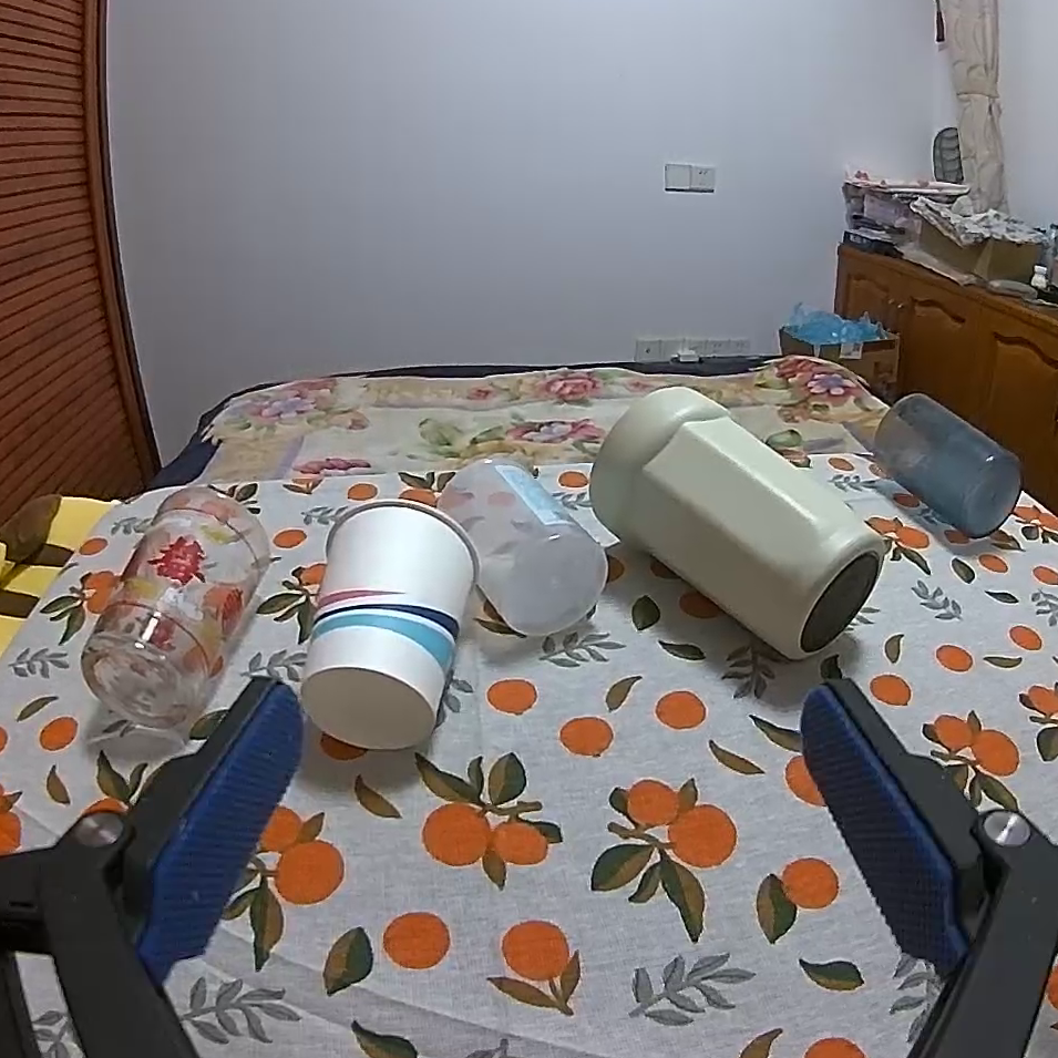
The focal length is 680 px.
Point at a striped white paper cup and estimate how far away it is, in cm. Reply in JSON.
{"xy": [390, 623], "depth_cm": 23.5}
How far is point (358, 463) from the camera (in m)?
1.05
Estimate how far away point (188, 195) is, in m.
1.80
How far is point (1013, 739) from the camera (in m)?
0.24
